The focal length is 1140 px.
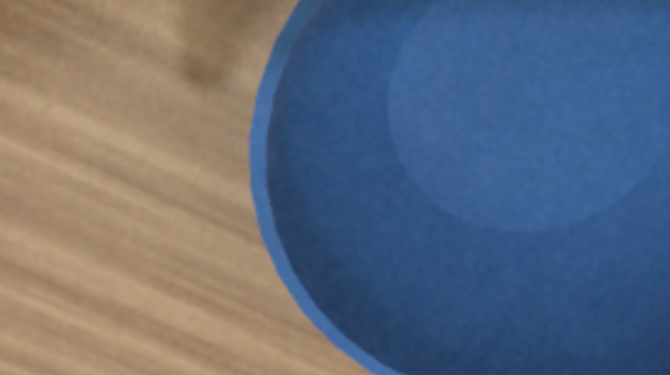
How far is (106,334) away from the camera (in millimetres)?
266

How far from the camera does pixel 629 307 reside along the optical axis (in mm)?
237

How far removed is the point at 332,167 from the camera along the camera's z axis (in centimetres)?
23.0

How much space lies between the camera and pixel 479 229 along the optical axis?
0.805ft

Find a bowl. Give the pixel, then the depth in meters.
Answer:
[558,133], 0.236 meters

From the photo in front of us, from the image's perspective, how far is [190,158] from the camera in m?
0.24

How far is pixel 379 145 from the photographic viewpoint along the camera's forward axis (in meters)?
0.24

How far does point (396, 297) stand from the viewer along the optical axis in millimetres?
236
